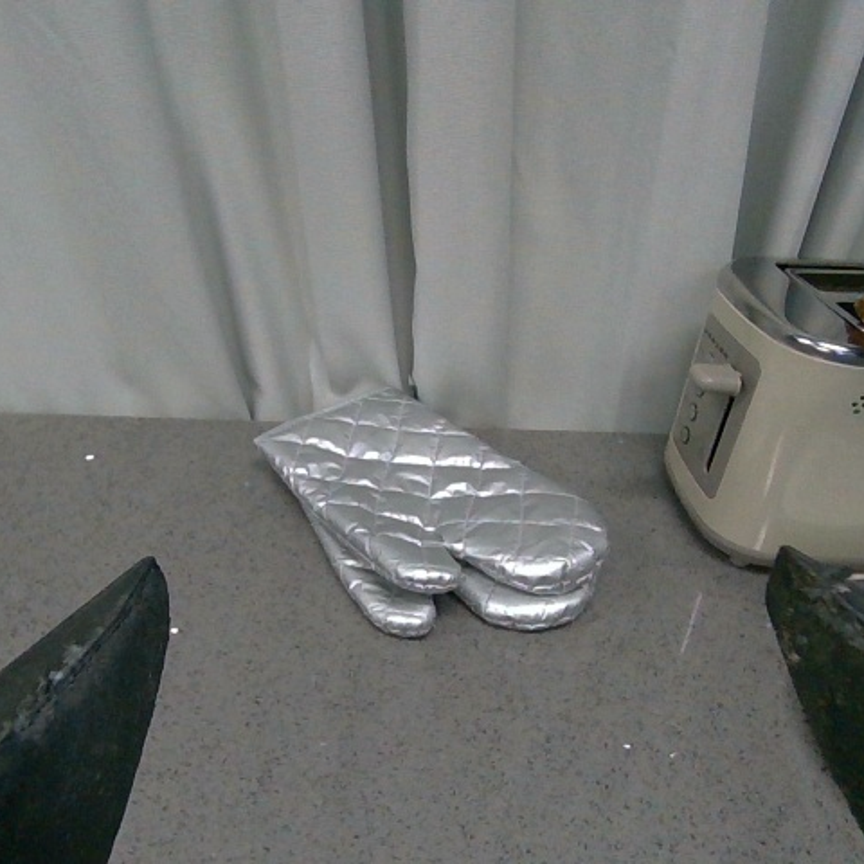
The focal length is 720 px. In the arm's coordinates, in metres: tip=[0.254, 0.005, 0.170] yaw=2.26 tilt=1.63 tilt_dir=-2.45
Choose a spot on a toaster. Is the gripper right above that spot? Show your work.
Toaster: at (818, 436)
Spot straight below the gripper: below the picture
Offset right in the picture ≈ 0.264 m
Offset up in the picture ≈ 0.322 m
Picture right, in the arm's axes = (cos(yaw), sin(yaw)) = (cos(2.26), sin(2.26)) = (-0.636, 0.772)
Picture up, in the arm's axes = (-sin(yaw), cos(yaw)) = (-0.772, -0.636)
Move = offset right × picture right + offset up × picture up = 0.264 × (-0.636, 0.772) + 0.322 × (-0.772, -0.636) = (-0.416, -0.001) m
New position = tip + move = (0.254, 0.005) + (-0.416, -0.001) = (-0.162, 0.004) m
Distance to move = √((-0.416)² + (-0.001)²) = 0.416 m
Lined up (within 0.02 m)? 0.416 ≥ 0.02, so no
